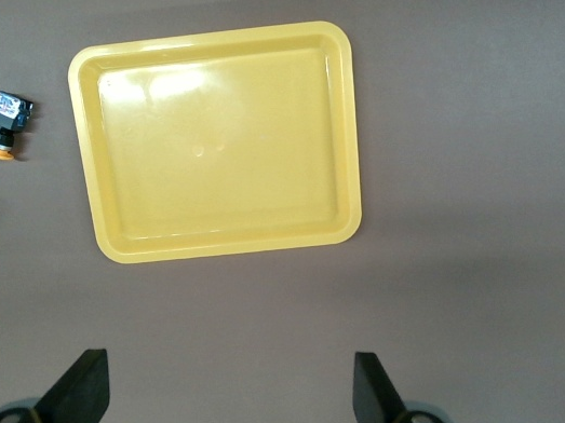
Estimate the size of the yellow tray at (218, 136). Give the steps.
Physical size ~ 33.5 cm
Edge pixels: (82, 157), (356, 129)
Size in pixels = sqrt((356 - 82)**2 + (157 - 129)**2) = 275 px
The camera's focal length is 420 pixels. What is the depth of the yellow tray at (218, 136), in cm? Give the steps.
Depth = focal length * physical size / size in pixels = 420 * 33.5 / 275 = 51.2 cm
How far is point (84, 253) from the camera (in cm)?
56.2
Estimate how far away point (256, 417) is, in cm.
60.3
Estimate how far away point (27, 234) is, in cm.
55.9
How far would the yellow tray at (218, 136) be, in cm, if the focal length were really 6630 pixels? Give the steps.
Depth = focal length * physical size / size in pixels = 6630 * 33.5 / 275 = 807.7 cm
